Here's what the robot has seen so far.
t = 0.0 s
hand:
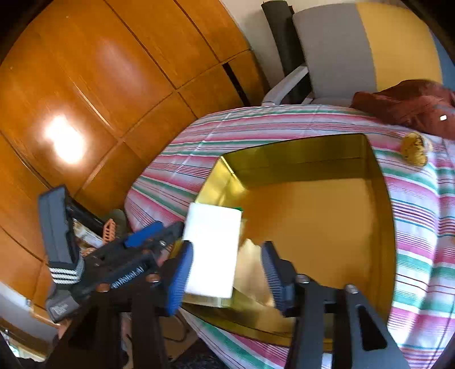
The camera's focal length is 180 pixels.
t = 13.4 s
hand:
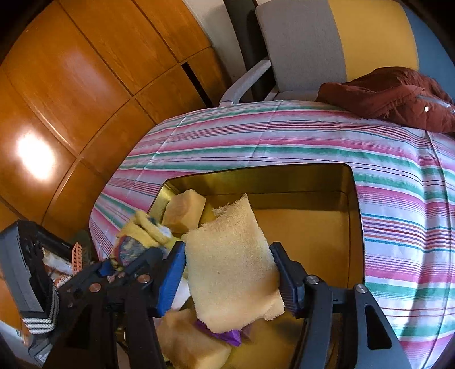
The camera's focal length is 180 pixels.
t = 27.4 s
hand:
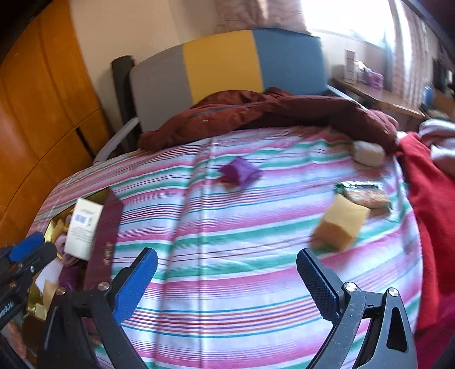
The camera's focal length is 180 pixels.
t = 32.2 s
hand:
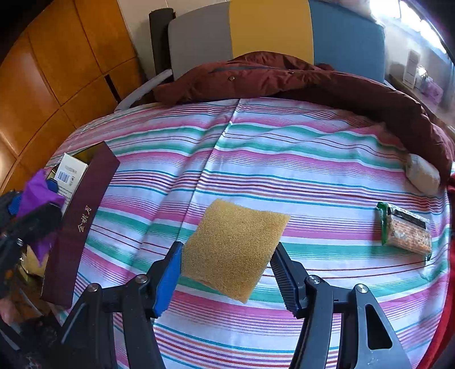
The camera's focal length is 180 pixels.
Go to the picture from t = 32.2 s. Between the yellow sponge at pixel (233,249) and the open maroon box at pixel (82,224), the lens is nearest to the yellow sponge.
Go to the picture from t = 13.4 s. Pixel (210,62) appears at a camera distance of 95 centimetres.
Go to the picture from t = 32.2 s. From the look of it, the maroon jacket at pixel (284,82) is 27 centimetres from the camera.
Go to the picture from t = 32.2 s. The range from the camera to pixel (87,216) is 20 centimetres.
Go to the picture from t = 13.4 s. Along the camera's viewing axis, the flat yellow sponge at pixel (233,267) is 11 centimetres out.
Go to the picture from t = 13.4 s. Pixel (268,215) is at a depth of 22 centimetres.
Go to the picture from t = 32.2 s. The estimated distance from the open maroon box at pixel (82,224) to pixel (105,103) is 115 centimetres.
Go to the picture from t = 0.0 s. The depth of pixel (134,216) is 48 centimetres.
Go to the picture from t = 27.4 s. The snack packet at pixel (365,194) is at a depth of 21 centimetres.
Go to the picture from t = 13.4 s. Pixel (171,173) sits 38 centimetres from the camera.
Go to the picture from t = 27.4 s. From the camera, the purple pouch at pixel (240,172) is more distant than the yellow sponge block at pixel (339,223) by 10 centimetres.
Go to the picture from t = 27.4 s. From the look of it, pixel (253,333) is 14 centimetres from the camera.
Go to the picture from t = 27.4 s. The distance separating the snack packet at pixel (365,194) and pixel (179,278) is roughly 30 centimetres.
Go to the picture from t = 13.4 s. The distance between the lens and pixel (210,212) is 26 centimetres.
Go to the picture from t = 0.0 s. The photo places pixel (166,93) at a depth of 73 centimetres.
